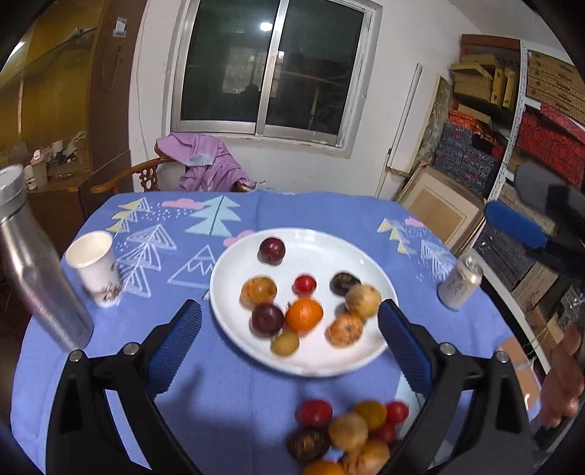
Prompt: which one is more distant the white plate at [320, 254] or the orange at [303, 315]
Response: The white plate

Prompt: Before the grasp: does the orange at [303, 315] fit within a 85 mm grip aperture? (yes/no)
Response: Yes

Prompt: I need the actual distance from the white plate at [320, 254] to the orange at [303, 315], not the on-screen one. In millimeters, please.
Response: 161 mm

